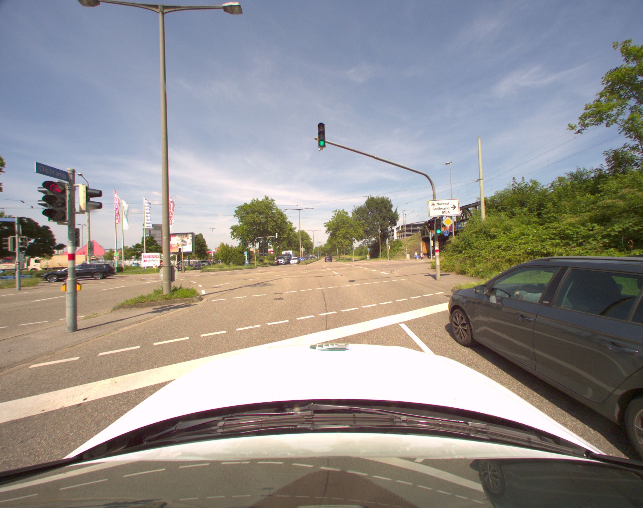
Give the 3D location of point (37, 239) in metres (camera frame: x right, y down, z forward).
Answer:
(-46.00, -2.04, 38.41)

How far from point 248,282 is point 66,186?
9485mm

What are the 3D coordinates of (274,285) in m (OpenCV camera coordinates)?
(-2.59, 1.63, 12.02)

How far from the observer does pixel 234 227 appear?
46.3 metres

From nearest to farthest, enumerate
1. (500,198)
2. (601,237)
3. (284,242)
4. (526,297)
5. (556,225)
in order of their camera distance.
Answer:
(526,297) → (601,237) → (556,225) → (500,198) → (284,242)

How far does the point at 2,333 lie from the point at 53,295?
29.3 feet

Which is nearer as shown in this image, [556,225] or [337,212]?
[556,225]

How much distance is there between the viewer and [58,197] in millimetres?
4877

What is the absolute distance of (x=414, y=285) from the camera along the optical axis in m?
10.9

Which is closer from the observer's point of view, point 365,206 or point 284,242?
point 365,206

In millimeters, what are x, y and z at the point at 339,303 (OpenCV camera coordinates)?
(418, 1525, 7238)

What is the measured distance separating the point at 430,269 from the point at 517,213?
7.75 metres

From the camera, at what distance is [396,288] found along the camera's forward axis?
10.1 meters

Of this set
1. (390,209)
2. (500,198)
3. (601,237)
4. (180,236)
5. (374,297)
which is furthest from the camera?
(390,209)

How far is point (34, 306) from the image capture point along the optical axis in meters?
8.78

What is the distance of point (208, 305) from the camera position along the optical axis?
7.50 metres

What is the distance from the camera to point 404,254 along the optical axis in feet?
187

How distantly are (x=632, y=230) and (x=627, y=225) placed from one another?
0.87 m

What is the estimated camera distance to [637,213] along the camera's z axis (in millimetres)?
8489

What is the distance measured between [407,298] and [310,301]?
317cm

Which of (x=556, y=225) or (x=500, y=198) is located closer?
(x=556, y=225)

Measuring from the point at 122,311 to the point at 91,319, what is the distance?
0.76m

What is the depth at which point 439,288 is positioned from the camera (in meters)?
9.85
